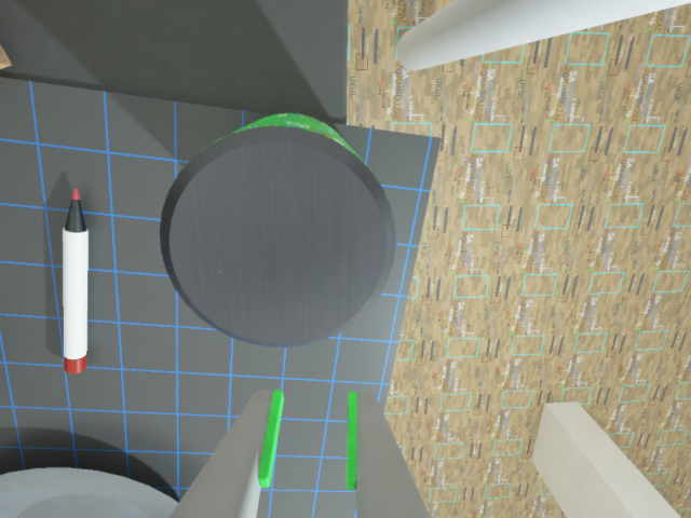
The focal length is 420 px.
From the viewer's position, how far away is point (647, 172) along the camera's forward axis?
3.844ft

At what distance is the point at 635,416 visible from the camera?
1508 millimetres

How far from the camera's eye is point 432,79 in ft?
3.39

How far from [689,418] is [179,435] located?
1.93 metres

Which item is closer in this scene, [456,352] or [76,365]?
[76,365]

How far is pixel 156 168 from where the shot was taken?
0.22 meters

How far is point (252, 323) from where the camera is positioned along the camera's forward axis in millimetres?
136

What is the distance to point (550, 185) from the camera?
116.0 centimetres

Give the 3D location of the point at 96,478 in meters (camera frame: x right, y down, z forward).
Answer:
(-0.163, 0.144, 0.271)

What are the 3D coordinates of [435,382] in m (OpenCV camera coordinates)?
(0.298, 0.409, 1.373)

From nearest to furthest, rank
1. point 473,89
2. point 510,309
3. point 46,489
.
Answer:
point 46,489 → point 473,89 → point 510,309

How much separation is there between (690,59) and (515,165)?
503 mm

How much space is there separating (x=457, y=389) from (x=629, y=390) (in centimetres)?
63.1

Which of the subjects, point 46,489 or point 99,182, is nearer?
point 99,182

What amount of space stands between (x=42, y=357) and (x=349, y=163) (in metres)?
0.25

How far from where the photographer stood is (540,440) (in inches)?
58.01

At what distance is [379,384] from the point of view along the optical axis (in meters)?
0.28
